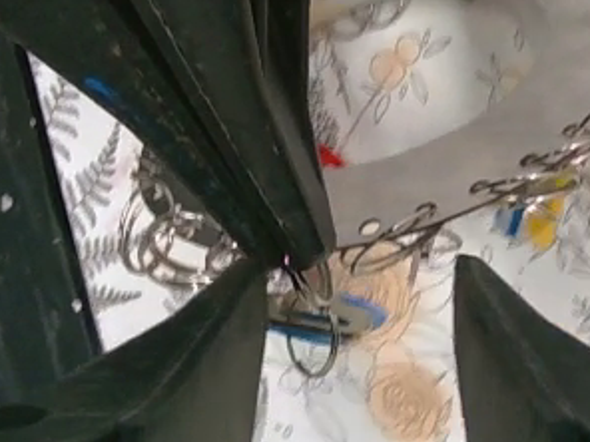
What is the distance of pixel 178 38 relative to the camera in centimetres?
10.5

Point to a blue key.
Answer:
(335, 317)

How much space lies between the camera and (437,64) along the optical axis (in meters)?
0.257

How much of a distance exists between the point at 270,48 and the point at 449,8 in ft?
0.459

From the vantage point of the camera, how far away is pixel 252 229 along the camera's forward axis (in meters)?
0.130

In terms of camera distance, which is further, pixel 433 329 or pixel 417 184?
pixel 433 329

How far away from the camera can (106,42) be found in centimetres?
10.4

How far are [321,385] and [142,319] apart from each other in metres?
0.075

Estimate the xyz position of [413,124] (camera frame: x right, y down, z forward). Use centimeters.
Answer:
(4.0, -3.3, 26.2)

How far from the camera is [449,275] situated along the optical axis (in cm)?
26.3

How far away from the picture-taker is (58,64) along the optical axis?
10.7 cm

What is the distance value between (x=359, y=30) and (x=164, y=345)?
0.616 ft

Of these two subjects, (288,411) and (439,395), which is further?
(288,411)

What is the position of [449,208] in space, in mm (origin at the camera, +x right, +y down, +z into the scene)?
(30, -3, 151)

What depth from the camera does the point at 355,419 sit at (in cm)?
28.0

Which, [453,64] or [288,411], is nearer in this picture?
[453,64]

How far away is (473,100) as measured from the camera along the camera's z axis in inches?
9.98

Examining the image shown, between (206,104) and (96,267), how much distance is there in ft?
0.705
